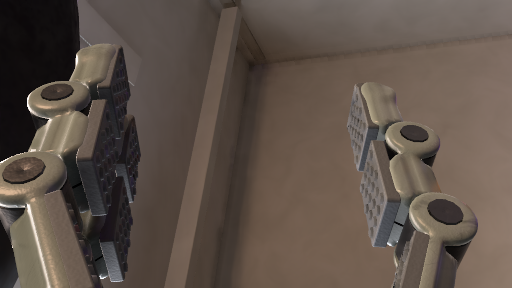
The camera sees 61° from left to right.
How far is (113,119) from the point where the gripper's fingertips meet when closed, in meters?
0.043

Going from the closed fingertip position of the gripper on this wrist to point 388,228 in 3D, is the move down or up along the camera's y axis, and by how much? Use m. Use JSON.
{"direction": "down", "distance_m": 0.031}

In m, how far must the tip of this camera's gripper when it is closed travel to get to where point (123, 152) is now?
0.040

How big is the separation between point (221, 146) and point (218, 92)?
808 millimetres

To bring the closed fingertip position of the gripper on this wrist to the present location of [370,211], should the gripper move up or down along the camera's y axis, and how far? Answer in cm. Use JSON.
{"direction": "down", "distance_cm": 2.8}

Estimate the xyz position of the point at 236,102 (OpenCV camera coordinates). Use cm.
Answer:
(-21.4, -45.6, 479.4)

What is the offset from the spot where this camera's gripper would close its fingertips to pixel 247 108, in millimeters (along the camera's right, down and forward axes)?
(-92, -390, 4765)

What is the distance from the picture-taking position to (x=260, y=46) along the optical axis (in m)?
4.819

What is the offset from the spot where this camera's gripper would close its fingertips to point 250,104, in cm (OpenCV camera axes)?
(-5.8, -43.6, 477.5)

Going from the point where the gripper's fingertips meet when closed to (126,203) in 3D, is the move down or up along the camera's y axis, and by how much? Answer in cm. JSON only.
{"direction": "down", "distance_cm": 2.7}

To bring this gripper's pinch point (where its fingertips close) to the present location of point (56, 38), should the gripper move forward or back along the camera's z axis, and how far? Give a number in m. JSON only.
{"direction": "forward", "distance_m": 0.906}

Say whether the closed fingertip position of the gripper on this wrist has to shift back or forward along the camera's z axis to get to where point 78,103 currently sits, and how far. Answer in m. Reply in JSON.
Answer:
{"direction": "back", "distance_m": 0.038}

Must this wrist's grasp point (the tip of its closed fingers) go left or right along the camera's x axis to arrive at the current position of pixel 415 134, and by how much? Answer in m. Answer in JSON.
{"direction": "right", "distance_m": 0.049}

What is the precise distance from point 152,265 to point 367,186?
11.015 ft

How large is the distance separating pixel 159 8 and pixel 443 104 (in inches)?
106.33

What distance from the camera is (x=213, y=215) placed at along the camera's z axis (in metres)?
4.181

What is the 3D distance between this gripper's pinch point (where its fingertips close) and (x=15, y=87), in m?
0.955

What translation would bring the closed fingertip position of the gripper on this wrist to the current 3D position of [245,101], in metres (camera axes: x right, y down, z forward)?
(-0.115, -0.475, 4.820)

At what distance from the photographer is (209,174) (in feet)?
11.397

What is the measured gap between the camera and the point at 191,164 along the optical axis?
11.522 feet
